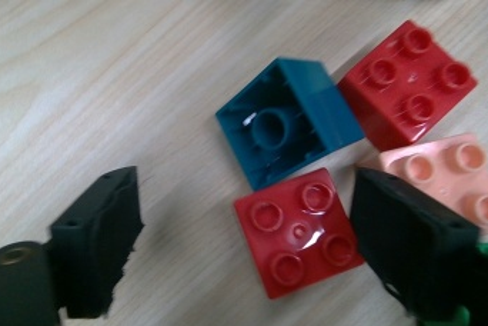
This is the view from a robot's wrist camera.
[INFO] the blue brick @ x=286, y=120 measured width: 4.0 centimetres
